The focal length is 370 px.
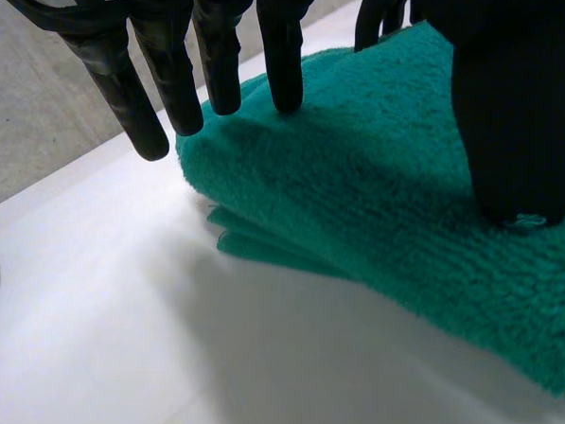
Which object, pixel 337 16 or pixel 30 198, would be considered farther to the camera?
pixel 337 16

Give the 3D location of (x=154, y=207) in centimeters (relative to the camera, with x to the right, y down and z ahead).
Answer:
(-9.4, -0.3, 27.5)

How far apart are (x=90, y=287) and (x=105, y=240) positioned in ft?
0.16

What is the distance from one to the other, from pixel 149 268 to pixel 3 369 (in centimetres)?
8.4

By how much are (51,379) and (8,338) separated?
60 mm

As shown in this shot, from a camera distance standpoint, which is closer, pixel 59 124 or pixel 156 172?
pixel 156 172

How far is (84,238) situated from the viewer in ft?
0.91

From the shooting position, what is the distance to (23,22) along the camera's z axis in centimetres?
50.1

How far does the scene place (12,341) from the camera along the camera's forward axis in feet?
0.67

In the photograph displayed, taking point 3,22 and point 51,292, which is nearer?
point 51,292

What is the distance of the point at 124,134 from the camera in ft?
1.85

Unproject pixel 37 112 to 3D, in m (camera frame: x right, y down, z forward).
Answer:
(-0.348, -0.142, 0.530)

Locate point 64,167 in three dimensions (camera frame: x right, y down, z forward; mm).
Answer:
(-323, -67, 554)

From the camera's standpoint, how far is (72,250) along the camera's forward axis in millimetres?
270

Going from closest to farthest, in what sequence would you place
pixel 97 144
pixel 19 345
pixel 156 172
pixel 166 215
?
pixel 19 345
pixel 166 215
pixel 156 172
pixel 97 144

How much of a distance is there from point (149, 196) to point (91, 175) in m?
0.17

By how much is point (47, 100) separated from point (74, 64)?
0.212 ft

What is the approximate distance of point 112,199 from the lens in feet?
1.07

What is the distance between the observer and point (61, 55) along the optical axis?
53.2 cm

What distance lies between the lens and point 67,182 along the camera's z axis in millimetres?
451

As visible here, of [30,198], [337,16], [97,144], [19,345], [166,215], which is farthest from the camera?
[337,16]

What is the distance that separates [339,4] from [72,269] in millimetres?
768

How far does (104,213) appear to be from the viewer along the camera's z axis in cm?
30.4
